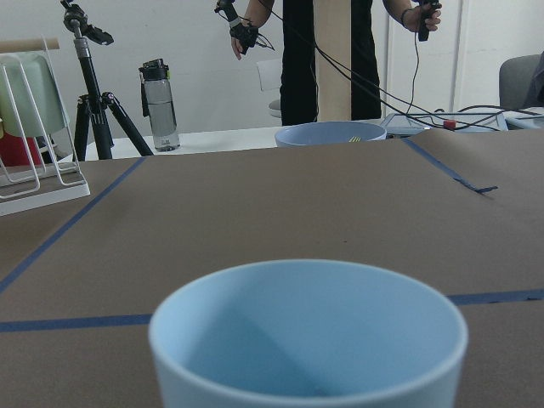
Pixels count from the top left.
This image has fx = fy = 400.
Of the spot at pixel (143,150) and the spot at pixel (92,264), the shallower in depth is the spot at pixel (92,264).
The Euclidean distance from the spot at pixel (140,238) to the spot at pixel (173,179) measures 16.1cm.
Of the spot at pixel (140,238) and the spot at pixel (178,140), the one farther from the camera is the spot at pixel (178,140).
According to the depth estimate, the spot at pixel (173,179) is 50.1cm from the camera.
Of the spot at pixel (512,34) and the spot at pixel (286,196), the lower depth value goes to the spot at pixel (286,196).
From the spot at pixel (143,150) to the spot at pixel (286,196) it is 50.2cm.
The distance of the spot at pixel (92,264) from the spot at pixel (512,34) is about 274.3cm.
